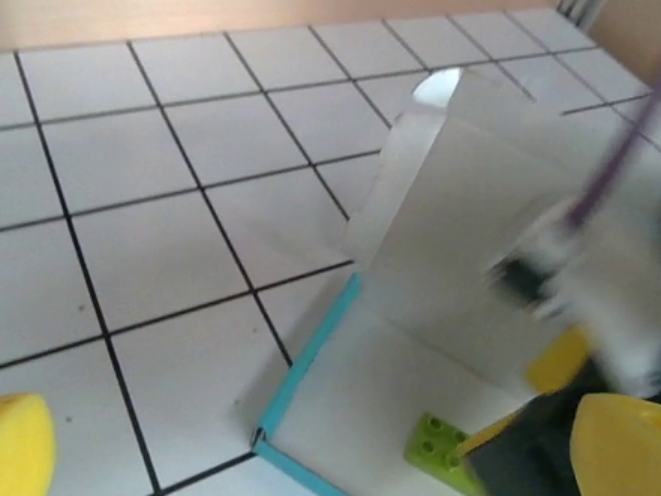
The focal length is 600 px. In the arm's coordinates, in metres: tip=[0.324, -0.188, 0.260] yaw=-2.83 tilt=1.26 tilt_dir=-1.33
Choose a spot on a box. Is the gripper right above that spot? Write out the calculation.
Box: pixel (343, 421)
Going straight down, the gripper lands: below the image
Gap right in the image ≈ 0.079 m
Gap up in the image ≈ 0.122 m
Image right, in the arm's axes = (cos(yaw), sin(yaw)) = (cos(-2.83), sin(-2.83)) = (-0.952, -0.307)
Image up, in the arm's axes = (-sin(yaw), cos(yaw)) = (0.307, -0.952)
Move = gap right * image right + gap up * image up = 0.079 * (-0.952, -0.307) + 0.122 * (0.307, -0.952) = (-0.038, -0.140) m
Goal = tip + move = (0.324, -0.188) + (-0.038, -0.140) = (0.286, -0.328) m
Length of the move = sqrt((-0.038)^2 + (-0.140)^2) = 0.145 m
Lined up (within 0.02 m)? 0.145 >= 0.02, so no
